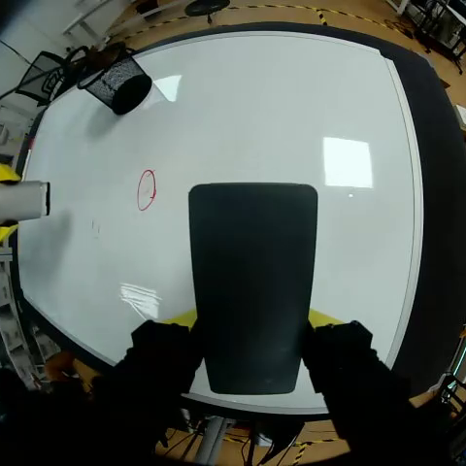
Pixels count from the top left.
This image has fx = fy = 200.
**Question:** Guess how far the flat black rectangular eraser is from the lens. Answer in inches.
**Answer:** 3.1

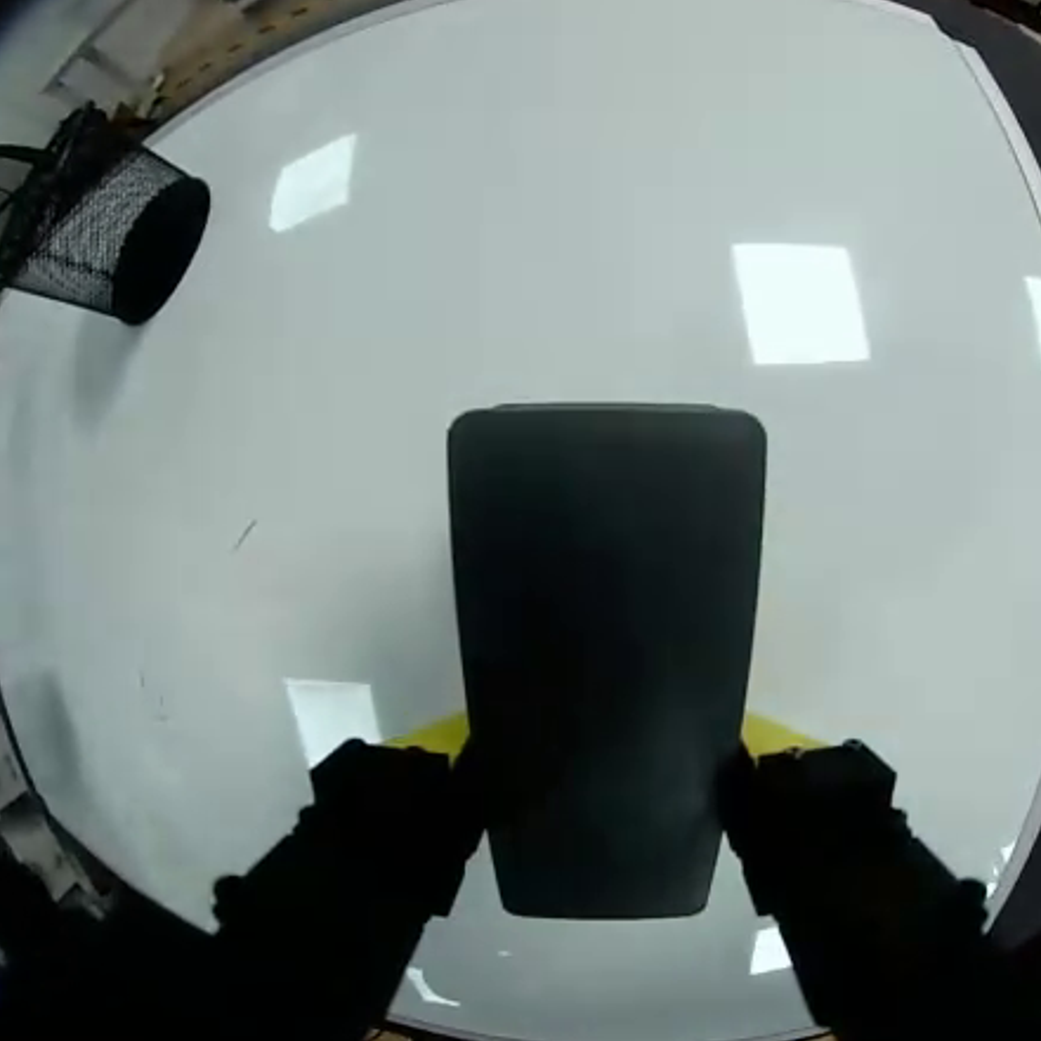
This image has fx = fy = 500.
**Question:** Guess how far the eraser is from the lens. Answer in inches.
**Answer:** 3.1

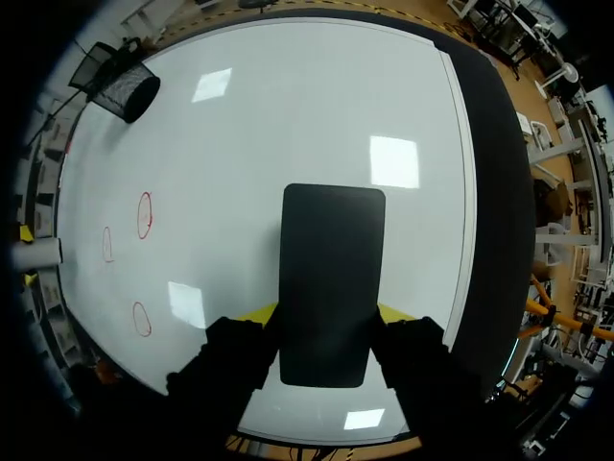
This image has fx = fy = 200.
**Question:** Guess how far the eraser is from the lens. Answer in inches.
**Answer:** 3.5

